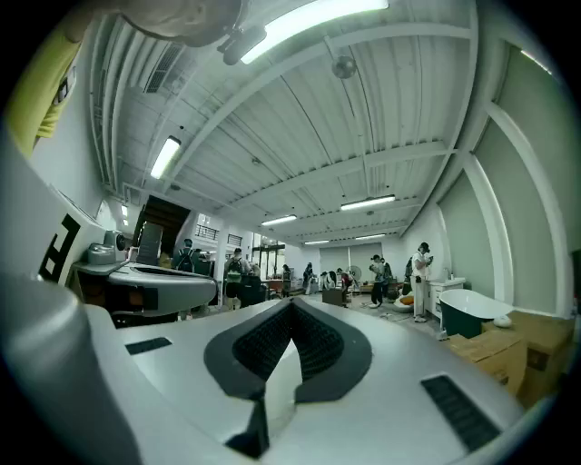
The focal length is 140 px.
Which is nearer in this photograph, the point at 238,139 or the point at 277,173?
the point at 238,139

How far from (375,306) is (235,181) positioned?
4849mm

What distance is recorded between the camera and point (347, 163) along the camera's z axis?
201.9 centimetres

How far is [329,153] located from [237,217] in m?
3.577

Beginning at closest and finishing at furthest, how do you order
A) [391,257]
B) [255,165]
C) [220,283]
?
1. [255,165]
2. [220,283]
3. [391,257]

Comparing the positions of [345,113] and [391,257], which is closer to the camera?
[345,113]

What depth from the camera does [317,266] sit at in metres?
4.708

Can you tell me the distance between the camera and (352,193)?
2961 millimetres

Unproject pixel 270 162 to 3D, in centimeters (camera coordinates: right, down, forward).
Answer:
(-35.2, -119.2, 218.2)

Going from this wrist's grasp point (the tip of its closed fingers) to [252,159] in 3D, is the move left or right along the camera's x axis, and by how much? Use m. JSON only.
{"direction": "left", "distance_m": 0.630}

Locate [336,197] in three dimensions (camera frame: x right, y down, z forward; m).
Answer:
(1.096, -0.827, 3.157)

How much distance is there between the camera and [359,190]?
110.13 inches

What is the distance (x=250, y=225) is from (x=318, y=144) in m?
3.653

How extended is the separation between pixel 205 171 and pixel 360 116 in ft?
9.045

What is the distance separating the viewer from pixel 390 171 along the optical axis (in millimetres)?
2107

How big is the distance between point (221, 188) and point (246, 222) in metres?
1.939

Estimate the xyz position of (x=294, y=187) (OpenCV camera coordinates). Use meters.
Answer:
(0.073, -0.837, 2.517)

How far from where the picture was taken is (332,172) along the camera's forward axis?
2145 millimetres

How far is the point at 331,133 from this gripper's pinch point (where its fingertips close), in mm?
2124

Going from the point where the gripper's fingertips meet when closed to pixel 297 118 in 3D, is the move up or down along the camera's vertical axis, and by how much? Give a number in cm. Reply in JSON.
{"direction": "up", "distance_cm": 146.8}

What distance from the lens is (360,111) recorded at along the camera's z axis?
4.020 ft

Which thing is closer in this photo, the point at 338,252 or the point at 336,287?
the point at 336,287

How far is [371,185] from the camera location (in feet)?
8.538

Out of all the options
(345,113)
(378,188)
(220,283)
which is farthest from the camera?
(220,283)

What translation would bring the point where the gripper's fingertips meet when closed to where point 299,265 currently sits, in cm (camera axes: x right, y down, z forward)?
(31.3, 117.6, 480.5)

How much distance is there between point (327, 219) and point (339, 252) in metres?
1.711

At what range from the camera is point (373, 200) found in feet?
8.365
